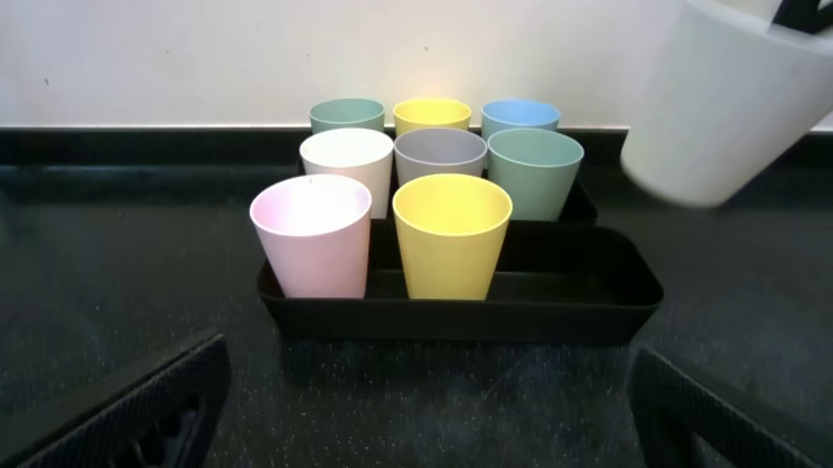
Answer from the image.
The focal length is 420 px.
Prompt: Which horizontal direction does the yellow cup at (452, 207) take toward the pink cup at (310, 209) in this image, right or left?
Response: Left

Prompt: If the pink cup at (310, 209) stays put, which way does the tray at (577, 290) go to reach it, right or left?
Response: Left

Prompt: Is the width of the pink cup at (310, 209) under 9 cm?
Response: Yep

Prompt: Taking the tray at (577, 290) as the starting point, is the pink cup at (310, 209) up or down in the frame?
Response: Up

